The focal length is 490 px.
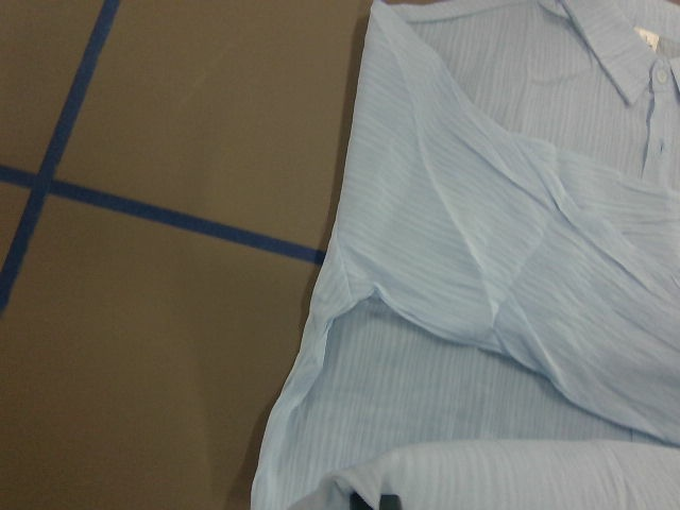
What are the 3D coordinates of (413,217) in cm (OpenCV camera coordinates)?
(5.3, -2.9, 35.4)

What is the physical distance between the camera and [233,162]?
1.099 ft

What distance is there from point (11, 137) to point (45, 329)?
0.123 meters

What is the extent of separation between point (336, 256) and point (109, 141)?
0.542 ft

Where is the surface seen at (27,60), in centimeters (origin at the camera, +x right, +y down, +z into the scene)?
(-20.4, -12.9, 31.9)

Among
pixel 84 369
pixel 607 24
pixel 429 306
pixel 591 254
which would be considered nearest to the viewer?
pixel 84 369

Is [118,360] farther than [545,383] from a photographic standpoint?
No

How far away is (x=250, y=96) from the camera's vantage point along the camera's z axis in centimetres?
34.7

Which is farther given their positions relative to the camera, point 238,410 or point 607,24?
point 607,24

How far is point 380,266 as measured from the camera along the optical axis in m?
0.340

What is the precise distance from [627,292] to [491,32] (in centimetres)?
23.2

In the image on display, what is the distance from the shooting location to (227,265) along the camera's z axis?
0.321 metres

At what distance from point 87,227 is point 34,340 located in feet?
0.240

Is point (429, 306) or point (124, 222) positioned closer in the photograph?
point (124, 222)

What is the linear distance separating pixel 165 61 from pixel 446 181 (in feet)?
0.706

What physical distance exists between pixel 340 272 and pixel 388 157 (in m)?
0.093

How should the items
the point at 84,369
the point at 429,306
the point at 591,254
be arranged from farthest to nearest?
the point at 591,254, the point at 429,306, the point at 84,369

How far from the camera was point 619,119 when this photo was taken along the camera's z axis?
412mm

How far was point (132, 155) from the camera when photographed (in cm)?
32.2

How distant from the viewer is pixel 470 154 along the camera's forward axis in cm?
37.3

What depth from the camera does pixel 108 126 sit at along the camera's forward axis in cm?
32.2

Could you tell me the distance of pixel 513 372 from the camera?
0.349m

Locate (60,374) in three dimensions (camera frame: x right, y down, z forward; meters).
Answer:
(-0.164, 0.068, 0.289)
